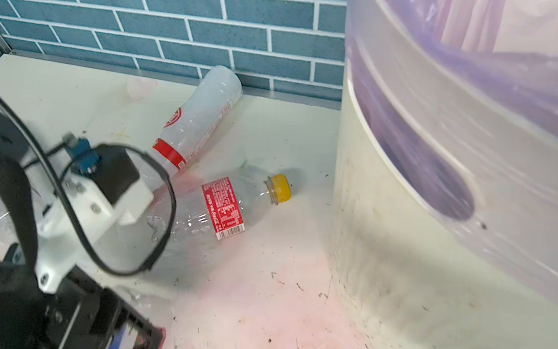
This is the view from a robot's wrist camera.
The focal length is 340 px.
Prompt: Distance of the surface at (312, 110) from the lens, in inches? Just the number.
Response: 20.4

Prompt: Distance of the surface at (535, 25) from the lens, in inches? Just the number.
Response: 11.6

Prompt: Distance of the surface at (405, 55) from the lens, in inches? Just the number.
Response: 4.5

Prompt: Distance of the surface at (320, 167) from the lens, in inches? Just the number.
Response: 18.3

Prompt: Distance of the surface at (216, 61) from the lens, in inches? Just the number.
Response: 21.3

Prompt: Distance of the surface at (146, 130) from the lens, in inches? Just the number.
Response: 19.7

